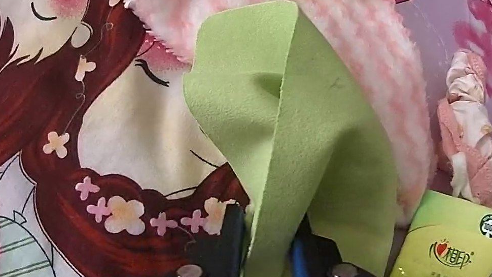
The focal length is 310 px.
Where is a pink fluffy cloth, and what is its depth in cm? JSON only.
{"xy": [365, 30], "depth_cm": 14.6}
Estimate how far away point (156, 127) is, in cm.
12.9
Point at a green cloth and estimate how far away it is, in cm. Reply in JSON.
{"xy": [269, 90], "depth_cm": 10.4}
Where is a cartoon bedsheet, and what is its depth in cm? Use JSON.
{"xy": [35, 159], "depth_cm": 11.0}
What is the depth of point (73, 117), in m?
0.120
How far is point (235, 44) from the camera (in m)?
0.110
